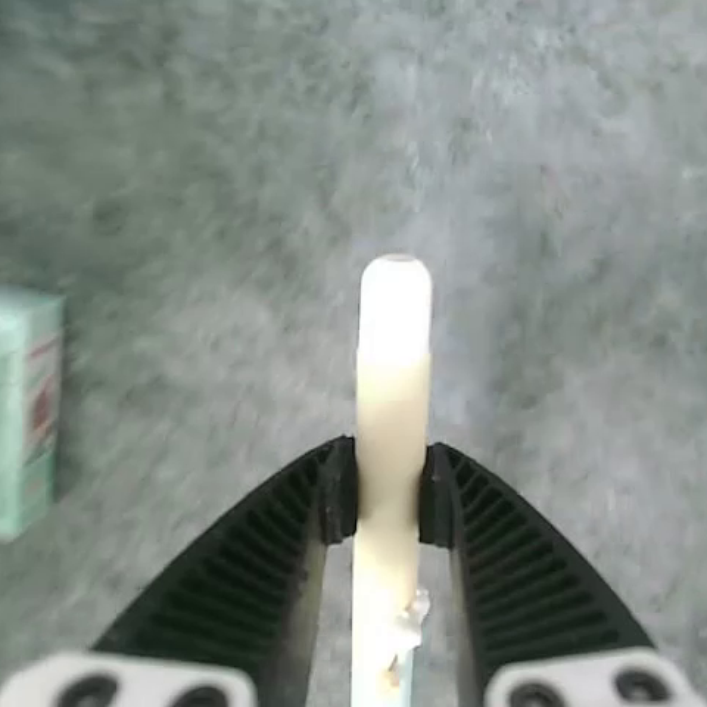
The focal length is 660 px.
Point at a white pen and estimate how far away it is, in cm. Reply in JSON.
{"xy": [395, 376], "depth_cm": 11.2}
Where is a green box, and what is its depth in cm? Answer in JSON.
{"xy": [9, 411], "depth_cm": 15.3}
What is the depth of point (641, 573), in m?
0.187
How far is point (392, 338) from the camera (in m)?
0.110
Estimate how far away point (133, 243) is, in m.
0.156
